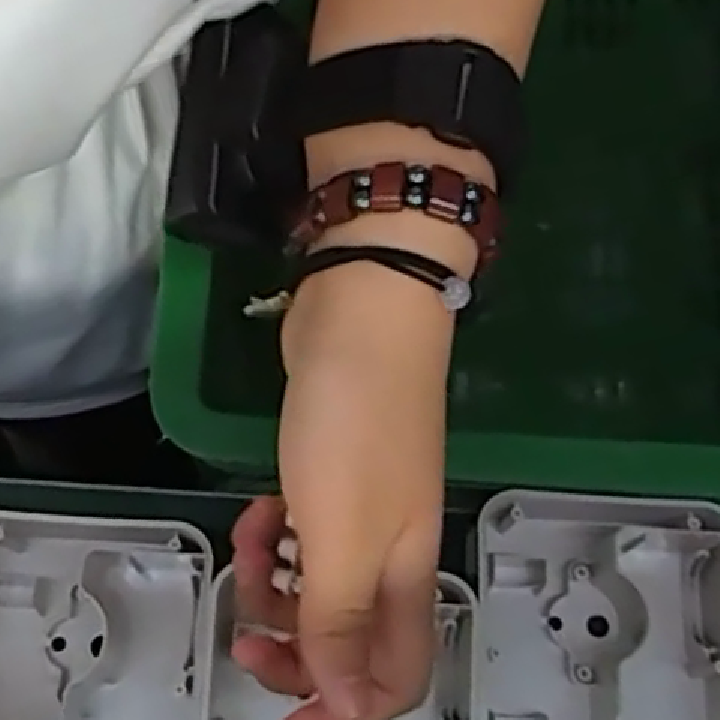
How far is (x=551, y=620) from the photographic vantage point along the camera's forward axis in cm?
39.1

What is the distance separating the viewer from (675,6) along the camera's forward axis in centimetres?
93.2

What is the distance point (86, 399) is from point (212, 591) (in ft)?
0.456

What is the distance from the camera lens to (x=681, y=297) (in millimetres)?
847

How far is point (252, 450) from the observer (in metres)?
0.339

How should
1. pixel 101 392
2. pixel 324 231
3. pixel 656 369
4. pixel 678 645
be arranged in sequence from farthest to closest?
pixel 656 369, pixel 101 392, pixel 678 645, pixel 324 231

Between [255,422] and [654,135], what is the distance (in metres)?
0.678

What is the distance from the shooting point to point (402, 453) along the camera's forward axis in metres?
0.242

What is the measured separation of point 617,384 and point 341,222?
612 mm

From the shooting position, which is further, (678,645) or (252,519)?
(678,645)

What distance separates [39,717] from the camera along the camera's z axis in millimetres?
365

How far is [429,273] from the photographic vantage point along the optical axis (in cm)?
25.1

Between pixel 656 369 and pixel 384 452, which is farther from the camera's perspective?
pixel 656 369

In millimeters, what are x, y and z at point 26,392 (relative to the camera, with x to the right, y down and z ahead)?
(-148, 14, 432)

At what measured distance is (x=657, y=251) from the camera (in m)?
0.875

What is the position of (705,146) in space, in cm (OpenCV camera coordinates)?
(30.4, -18.7, 90.2)

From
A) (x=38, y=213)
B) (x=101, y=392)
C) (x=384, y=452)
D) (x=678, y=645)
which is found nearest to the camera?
(x=384, y=452)

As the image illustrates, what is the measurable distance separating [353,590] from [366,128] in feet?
0.393

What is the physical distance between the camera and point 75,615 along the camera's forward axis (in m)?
0.383

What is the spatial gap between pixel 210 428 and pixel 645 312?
584mm

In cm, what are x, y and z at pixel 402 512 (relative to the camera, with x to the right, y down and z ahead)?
(1.0, 3.8, 24.2)

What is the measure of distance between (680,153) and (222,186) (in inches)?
28.10

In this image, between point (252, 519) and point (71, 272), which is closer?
point (252, 519)
